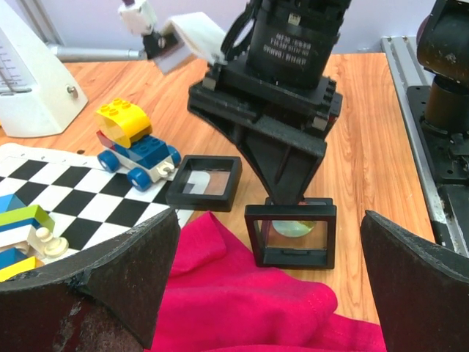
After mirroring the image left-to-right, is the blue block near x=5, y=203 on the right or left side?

right

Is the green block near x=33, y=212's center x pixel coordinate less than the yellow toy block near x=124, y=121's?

yes

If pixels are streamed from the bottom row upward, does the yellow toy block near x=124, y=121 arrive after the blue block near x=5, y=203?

yes

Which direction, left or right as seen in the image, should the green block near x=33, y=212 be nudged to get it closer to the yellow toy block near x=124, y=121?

right

